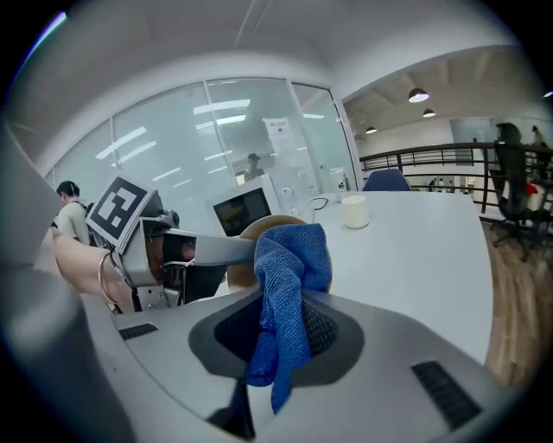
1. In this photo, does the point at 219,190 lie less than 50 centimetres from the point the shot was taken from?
no
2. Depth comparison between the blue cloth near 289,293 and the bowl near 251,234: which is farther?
Probably the bowl.
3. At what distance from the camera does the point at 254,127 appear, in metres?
Approximately 1.20 metres.
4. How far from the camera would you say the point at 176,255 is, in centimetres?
It's about 11 centimetres away.
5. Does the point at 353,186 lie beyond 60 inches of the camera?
yes
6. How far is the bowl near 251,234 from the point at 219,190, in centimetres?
That's roughly 118 centimetres.
